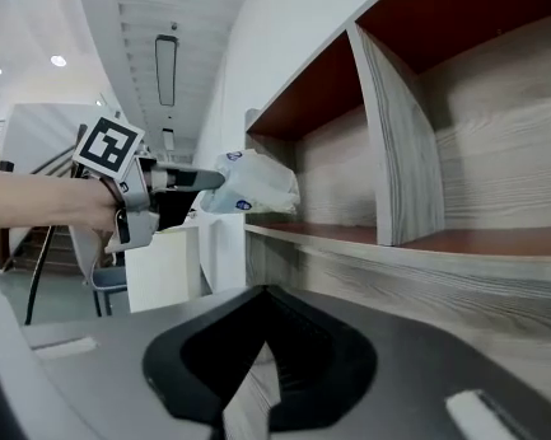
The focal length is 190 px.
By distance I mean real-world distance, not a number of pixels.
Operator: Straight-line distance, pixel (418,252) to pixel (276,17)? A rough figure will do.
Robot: 92 centimeters
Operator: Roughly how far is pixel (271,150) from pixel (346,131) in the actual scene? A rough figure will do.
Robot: 17 centimeters
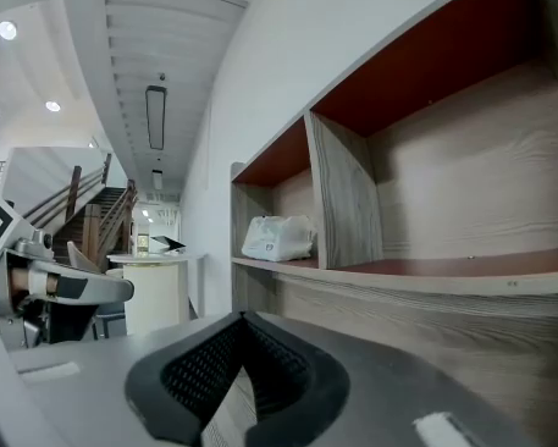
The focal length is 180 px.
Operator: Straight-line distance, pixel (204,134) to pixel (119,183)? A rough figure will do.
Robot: 463 centimeters
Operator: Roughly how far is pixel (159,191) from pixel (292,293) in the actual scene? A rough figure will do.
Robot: 465 centimeters
